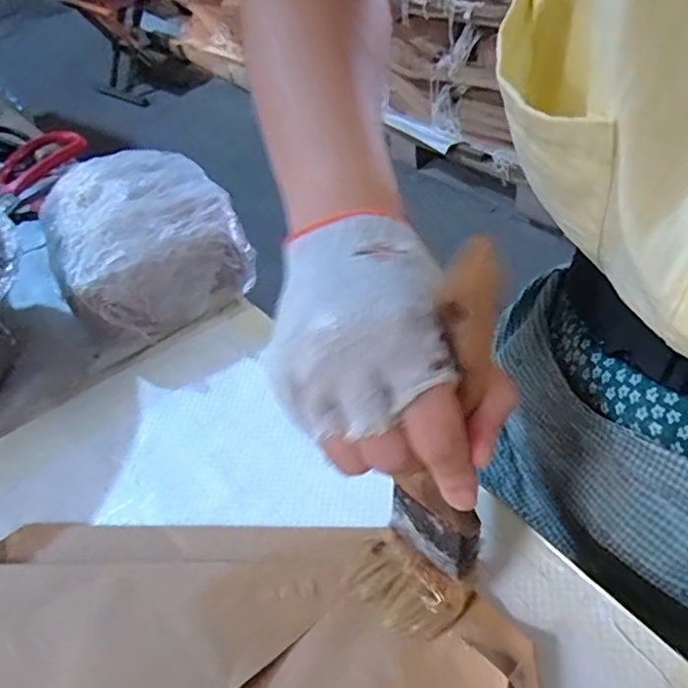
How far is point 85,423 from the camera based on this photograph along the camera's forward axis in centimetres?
36.6

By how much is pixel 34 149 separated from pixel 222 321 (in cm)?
30.2

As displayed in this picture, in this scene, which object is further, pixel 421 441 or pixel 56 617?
pixel 56 617

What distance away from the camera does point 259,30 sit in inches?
12.70

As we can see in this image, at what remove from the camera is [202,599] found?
0.907 feet

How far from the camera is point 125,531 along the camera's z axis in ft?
1.02

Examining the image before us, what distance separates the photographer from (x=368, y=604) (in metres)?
0.27

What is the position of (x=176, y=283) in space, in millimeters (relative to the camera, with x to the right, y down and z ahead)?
(-105, -37, 396)

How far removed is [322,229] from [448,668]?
190 mm

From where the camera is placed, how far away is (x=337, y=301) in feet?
0.70

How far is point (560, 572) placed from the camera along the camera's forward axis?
268 millimetres

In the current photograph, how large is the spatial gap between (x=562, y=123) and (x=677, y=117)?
3.5 cm

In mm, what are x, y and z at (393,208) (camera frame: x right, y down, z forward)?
(21, -57, 262)

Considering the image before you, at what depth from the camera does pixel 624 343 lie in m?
0.28

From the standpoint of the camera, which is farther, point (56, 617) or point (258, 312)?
point (258, 312)

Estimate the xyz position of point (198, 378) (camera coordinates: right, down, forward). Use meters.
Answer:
(-0.089, 0.022, 0.381)

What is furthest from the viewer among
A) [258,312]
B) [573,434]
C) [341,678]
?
[258,312]

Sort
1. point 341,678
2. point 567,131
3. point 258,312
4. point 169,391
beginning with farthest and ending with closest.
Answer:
point 258,312 > point 169,391 > point 341,678 > point 567,131

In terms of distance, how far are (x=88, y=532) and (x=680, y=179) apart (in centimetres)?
30.5

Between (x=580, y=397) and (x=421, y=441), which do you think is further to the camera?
(x=580, y=397)

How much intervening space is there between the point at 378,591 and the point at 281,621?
0.04m

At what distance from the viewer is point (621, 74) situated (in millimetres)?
184

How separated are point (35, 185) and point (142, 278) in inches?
9.84
